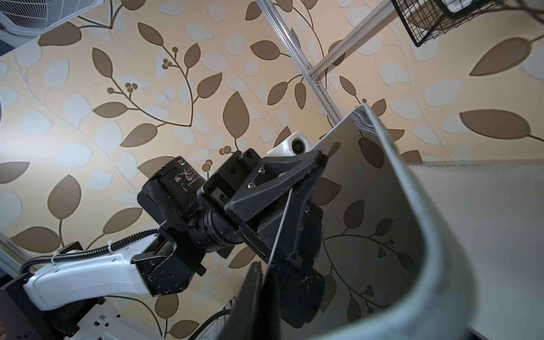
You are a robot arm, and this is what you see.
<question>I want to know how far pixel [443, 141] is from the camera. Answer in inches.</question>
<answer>20.6 inches.</answer>
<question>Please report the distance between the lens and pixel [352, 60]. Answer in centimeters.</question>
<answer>58.1 centimeters.</answer>
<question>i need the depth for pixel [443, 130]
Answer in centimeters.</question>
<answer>50.8 centimeters.</answer>
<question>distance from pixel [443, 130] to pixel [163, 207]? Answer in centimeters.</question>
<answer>65.6 centimeters.</answer>
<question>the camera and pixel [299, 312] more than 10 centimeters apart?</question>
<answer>Nope.</answer>
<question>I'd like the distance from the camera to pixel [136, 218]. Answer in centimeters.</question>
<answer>58.4 centimeters.</answer>
